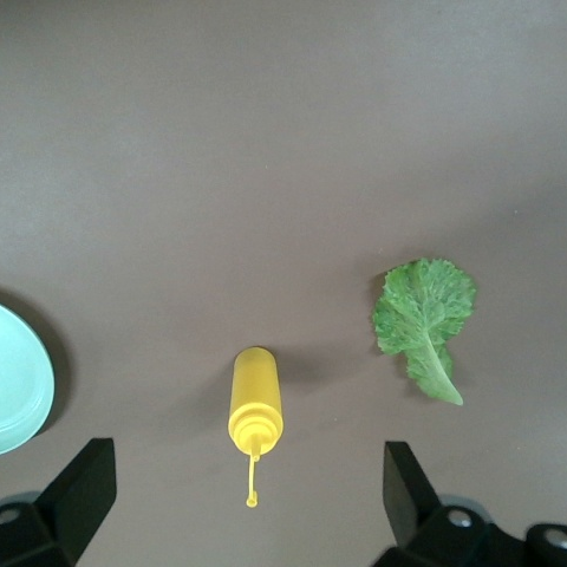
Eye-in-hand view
what's the x/y/z offset of the green lettuce leaf from the fingertips in cm? camera axes: x right, y down, z forward
16.4, -3.7, 33.4

How far is the yellow squeeze bottle from the closed-fingertip point along each camera axis (x right, y down, z forward)? Report x, y, z in cm, measured from the fingertips.
-1.3, 5.5, 22.0

